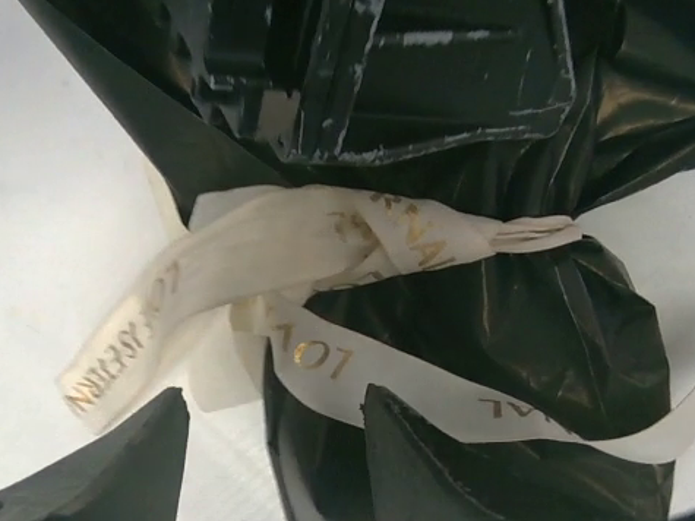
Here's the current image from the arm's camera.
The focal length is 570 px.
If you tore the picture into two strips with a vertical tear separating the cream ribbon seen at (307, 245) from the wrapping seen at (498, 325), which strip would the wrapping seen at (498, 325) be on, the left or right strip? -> right
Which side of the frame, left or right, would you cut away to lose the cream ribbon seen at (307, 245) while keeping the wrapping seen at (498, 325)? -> left
